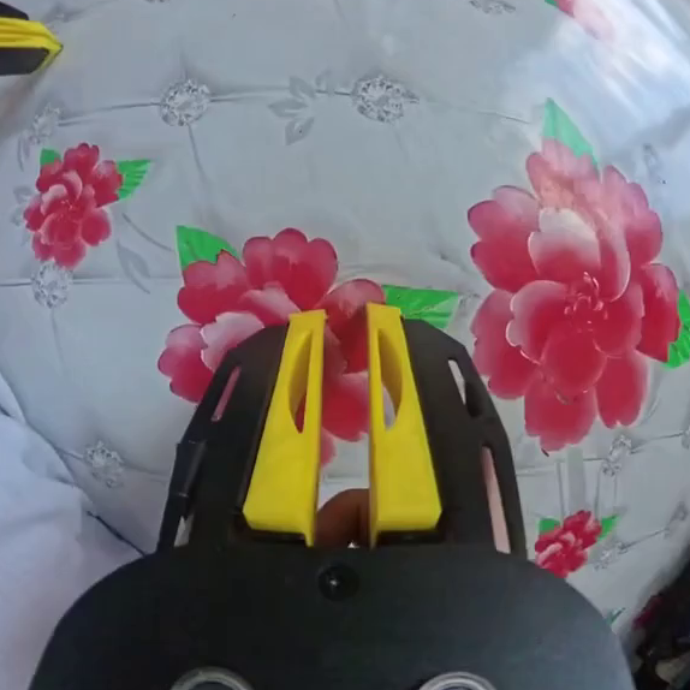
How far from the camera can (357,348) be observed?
142 millimetres

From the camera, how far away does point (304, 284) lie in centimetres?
13.9

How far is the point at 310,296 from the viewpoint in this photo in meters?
0.139

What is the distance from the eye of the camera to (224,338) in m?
0.140

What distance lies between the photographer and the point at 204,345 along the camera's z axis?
14.0cm

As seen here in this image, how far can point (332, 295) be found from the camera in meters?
0.140
